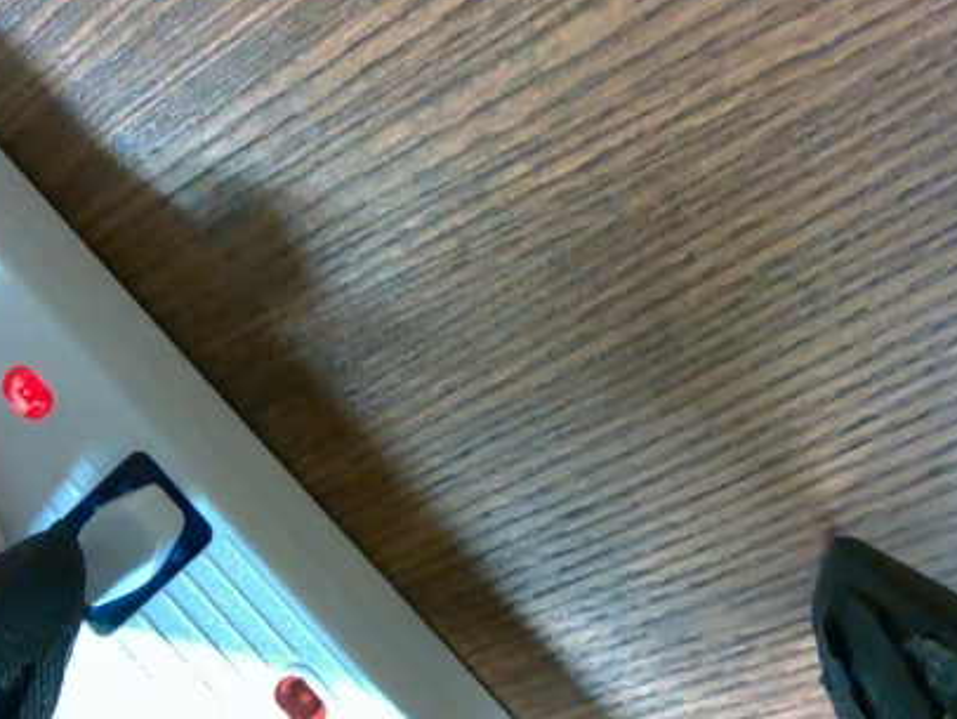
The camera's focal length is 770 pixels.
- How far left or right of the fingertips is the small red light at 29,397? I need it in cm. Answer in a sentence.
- The TCP must translate sideways to align with the small red light at 29,397, by 5.4 centimetres left.
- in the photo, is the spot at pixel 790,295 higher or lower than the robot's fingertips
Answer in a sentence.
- In the photo, the spot at pixel 790,295 appears higher than the robot's fingertips.
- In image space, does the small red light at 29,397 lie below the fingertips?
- No.
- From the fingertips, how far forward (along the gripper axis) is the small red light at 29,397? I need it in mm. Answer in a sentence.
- In the pointing direction, the distance still to close between the jaws and the small red light at 29,397 is 12 millimetres.
